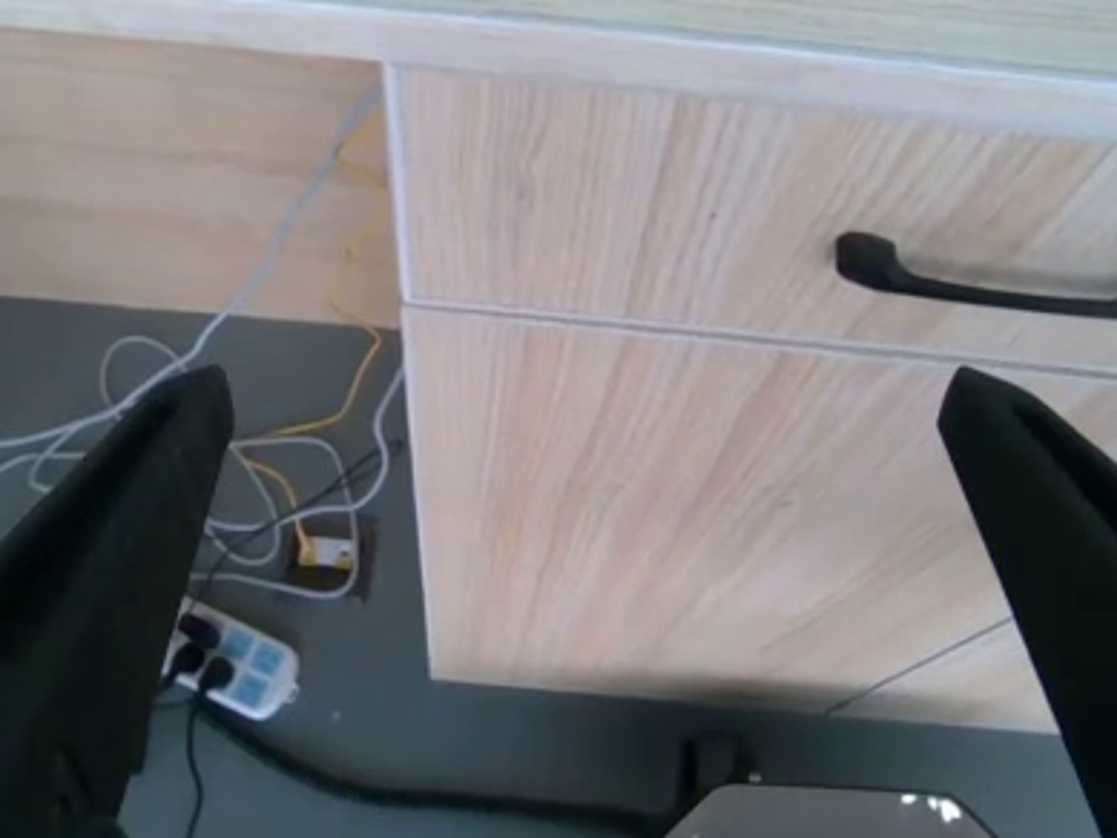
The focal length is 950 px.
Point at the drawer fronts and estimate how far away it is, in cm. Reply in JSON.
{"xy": [756, 216], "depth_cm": 32.6}
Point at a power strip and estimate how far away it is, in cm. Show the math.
Pixel: (239, 652)
Edge pixels: (213, 704), (250, 627)
Apparent size = √((250 − 213)² + (704 − 627)²) = 85 px
Actual size ≈ 8.6 cm
Depth = focal length × actual size ÷ apparent size = 950 × 8.6 ÷ 85 = 96.1 cm
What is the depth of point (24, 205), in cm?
101.3
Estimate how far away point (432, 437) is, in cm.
49.0
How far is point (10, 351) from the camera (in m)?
1.13
